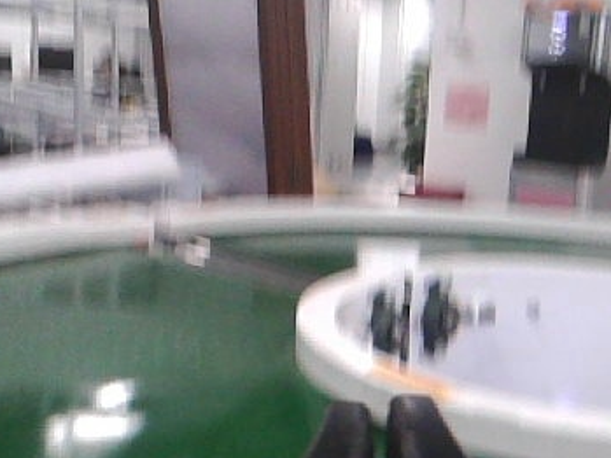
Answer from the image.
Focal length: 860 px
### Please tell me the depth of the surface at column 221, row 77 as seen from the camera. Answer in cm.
214.2 cm

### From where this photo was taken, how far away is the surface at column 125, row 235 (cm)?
138.9 cm

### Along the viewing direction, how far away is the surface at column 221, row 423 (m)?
0.689 m

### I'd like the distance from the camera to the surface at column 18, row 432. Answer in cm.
66.8 cm

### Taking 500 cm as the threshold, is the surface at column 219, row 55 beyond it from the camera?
no

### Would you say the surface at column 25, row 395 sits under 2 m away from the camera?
yes

